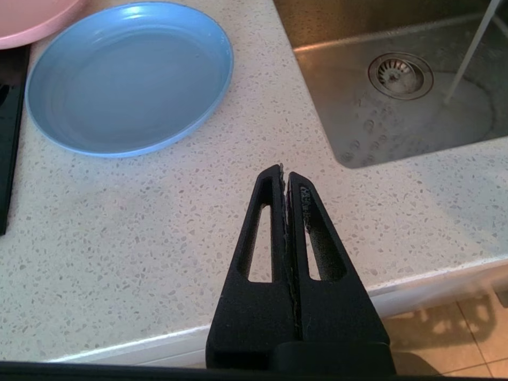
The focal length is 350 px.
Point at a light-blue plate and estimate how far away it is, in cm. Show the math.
Pixel: (126, 87)
Endpoints: (26, 106), (232, 54)
Apparent size = √((232 − 26)² + (106 − 54)²) = 212 px
True size ≈ 19.6 cm
Distance = focal length × true size / apparent size = 350 × 19.6 / 212 = 32.4 cm
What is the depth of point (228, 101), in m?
0.33
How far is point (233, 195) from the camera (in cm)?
28.6
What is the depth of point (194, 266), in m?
0.26
